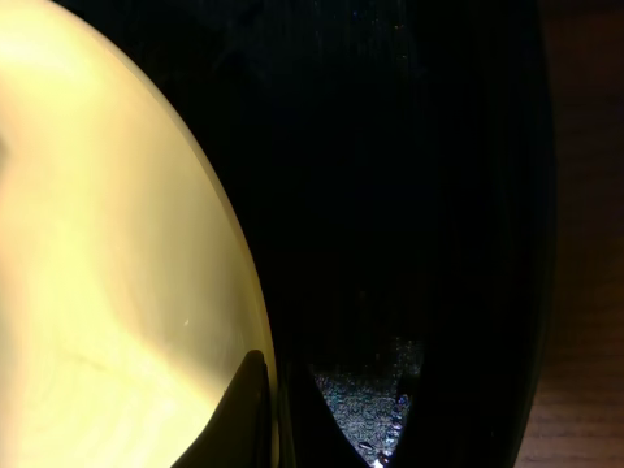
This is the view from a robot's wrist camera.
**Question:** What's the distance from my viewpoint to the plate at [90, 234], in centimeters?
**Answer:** ~10.8 centimeters

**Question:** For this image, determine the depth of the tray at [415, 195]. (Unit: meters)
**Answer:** ~0.101 meters

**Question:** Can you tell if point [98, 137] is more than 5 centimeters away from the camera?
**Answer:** yes

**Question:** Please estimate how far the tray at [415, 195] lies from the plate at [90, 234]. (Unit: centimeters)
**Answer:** ~8.5 centimeters

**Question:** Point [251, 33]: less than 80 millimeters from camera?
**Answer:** no

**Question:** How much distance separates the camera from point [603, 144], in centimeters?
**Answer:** ~9.8 centimeters

